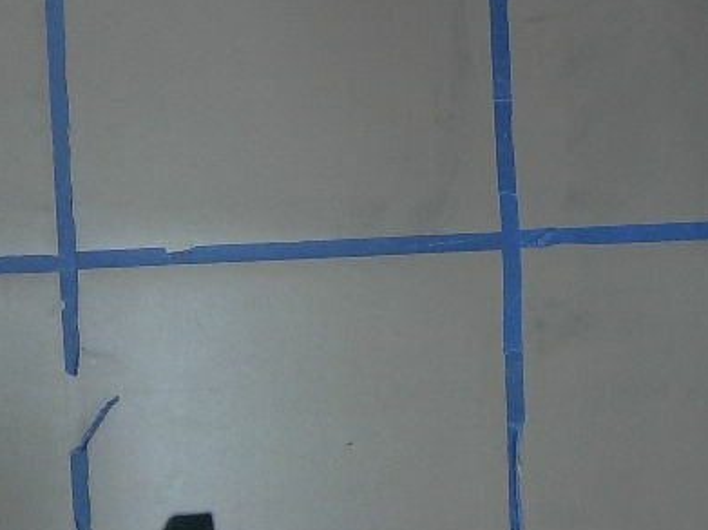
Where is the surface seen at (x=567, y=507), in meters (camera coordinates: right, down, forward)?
(0.121, 0.137, 0.475)

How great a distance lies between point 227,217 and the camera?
0.472 meters

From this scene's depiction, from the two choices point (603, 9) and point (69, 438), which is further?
point (69, 438)

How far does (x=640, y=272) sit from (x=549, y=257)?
5.1 cm

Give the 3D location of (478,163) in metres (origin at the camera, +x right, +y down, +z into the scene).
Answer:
(0.069, -0.056, 0.459)

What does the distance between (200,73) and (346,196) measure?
4.17 inches

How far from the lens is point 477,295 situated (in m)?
0.466

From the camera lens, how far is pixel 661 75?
447mm

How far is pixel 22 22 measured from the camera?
18.47 inches

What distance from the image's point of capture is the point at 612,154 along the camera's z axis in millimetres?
453

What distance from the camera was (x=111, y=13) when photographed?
0.465m

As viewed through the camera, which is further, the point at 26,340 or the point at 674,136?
the point at 26,340

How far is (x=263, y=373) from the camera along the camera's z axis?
48.0 cm

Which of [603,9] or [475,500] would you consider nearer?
[603,9]

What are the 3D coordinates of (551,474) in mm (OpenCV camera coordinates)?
(112, 119, 473)

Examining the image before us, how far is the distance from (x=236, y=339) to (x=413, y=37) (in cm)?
19.6

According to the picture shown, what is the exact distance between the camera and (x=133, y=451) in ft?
1.605

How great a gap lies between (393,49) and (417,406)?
200 millimetres

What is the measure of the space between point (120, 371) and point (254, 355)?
7.6 cm

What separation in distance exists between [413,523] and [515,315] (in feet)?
0.432

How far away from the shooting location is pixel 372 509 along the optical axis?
19.01 inches
